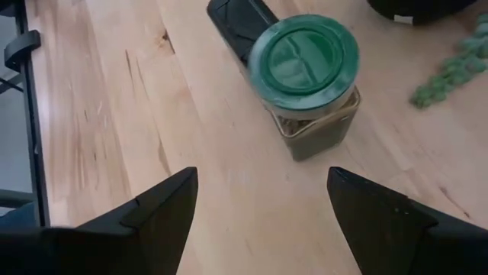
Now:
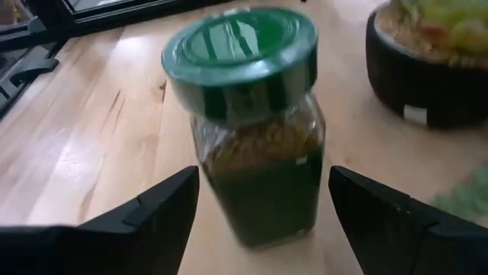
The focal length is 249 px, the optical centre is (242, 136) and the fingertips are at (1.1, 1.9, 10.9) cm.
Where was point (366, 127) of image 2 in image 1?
[362, 36]
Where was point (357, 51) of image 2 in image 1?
out of view
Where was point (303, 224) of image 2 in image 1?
[337, 140]
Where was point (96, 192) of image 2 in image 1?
[164, 146]
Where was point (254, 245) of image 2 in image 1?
[301, 160]
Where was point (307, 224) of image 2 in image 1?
[340, 139]
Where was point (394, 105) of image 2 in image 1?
[385, 14]
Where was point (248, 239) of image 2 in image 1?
[298, 158]
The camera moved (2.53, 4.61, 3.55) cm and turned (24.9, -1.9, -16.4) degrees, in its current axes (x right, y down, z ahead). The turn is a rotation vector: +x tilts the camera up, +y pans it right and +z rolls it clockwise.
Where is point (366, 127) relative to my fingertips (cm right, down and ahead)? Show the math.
Same point in image 1: (362, 36)
Lens distortion: small
Without the rotation = (362, 36) rotated by (-24.9, 1.9, 16.4) degrees = (374, 184)
Parallax in y = 184 − 127 = 57 px
Pixels from centre = 184 − 136 = 48 px
Depth = (focal length × move down − pixels from centre × move ahead) / parallax = (249 × 4.61 − 48 × 3.55) / 57 = (1147.89 − 170.4) / 57 = 977.49 / 57 = 17.1 cm
Right of the camera = (x − centre x) × depth / focal length = (366 − 242) × 17.1 / 249 = 8.5 cm
Down from the camera = (y − centre y) × depth / focal length = (127 − 136) × 17.1 / 249 = -0.6 cm
From the fingertips = (right, down, depth) − fingertips = (8.5, -0.6, 17.1) − (1.1, 1.9, 10.9) = (7.4, -2.5, 6.2) cm
If I closed now, would that point be between the fingertips? no
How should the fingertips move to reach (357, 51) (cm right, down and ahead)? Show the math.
Same point in image 1: out of view, so can't triangulate
Depth ≈ 23.9 cm
Right of the camera ≈ 11.2 cm
Down from the camera ≈ -8.2 cm
From the fingertips = (right, down, depth) − fingertips = (11.2, -8.2, 23.9) − (1.1, 1.9, 10.9) = (10.1, -10.1, 13.0) cm
If I closed now, would that point be between the fingertips? no
